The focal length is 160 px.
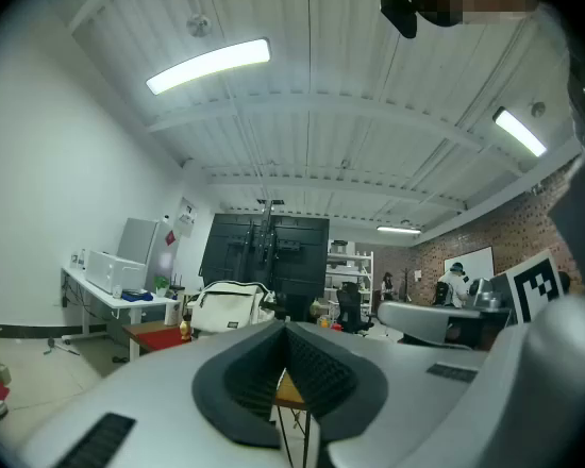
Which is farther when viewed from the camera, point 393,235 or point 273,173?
point 393,235

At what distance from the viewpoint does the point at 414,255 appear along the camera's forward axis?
4455 millimetres

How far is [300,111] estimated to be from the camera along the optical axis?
152.8 centimetres

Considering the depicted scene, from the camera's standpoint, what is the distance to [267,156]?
257.0 centimetres

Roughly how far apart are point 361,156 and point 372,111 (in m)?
0.948

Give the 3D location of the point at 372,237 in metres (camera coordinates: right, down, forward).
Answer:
(2.420, 0.101, 4.580)

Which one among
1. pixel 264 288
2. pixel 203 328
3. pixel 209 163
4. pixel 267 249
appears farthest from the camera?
pixel 209 163

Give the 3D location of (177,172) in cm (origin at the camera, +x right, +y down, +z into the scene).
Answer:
(-202.6, -110.6, 236.1)

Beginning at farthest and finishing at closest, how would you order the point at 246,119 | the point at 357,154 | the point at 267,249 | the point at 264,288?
1. the point at 357,154
2. the point at 246,119
3. the point at 267,249
4. the point at 264,288

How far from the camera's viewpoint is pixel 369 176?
2.731 meters

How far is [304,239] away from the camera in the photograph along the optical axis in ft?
4.783

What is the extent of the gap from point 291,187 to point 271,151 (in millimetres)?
820

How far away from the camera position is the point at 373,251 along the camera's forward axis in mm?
4616

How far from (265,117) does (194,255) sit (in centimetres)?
271.5

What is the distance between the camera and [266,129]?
2.011 metres

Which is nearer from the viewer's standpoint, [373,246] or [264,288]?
[264,288]

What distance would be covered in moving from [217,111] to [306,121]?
110.8 cm

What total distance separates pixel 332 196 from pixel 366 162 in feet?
3.941

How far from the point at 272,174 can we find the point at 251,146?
0.813 meters

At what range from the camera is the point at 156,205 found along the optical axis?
2.006 metres

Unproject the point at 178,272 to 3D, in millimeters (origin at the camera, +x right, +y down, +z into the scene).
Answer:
(-1995, 673, 2381)

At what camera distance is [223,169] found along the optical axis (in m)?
2.934

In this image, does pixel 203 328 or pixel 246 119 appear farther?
pixel 246 119
